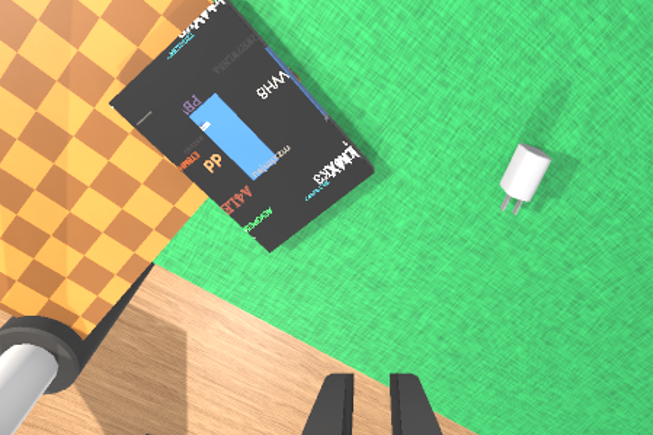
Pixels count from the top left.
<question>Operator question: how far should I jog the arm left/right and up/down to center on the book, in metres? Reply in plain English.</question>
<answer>Move the gripper 0.107 m left and 0.013 m up.</answer>
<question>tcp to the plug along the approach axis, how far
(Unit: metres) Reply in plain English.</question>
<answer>Still 0.262 m.</answer>
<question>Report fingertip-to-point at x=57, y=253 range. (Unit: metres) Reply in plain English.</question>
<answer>About 0.420 m straight-line.</answer>
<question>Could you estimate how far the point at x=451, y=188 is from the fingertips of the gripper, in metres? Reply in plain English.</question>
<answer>Around 0.307 m, I'd say.</answer>
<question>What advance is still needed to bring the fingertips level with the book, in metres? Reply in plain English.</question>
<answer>Something like 0.263 m.</answer>
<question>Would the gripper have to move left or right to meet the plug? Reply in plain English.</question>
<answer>Right, judging by the image.</answer>
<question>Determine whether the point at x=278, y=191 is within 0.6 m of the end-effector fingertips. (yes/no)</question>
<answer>yes</answer>
